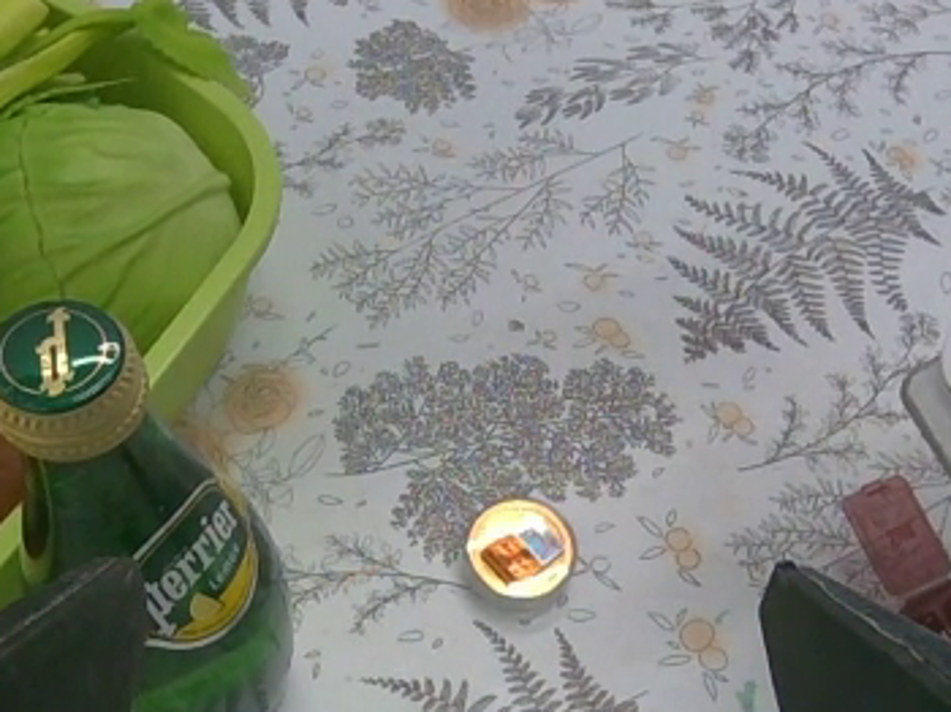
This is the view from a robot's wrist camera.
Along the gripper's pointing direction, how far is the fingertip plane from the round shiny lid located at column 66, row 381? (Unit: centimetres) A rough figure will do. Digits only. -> 5
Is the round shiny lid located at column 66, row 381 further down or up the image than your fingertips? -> up
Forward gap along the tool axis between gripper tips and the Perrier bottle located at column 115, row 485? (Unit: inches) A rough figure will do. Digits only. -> 2
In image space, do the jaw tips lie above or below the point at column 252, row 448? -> below
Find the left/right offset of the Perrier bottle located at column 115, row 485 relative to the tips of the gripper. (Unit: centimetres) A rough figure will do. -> left: 7
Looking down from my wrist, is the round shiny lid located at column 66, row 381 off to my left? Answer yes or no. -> yes
